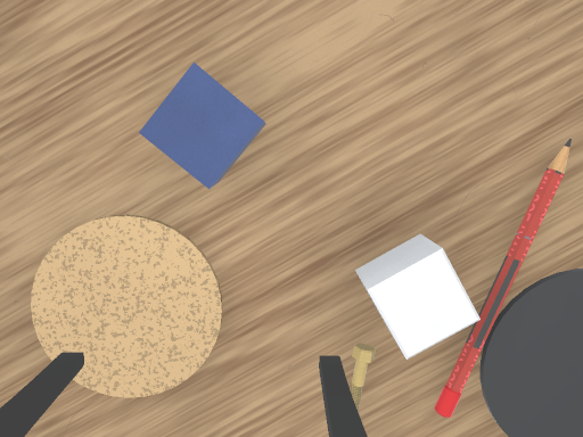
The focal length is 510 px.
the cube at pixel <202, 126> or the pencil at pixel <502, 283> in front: the cube
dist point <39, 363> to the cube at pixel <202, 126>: 145 millimetres
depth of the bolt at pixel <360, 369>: 242 millimetres
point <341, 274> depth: 242 millimetres
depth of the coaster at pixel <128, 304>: 237 millimetres
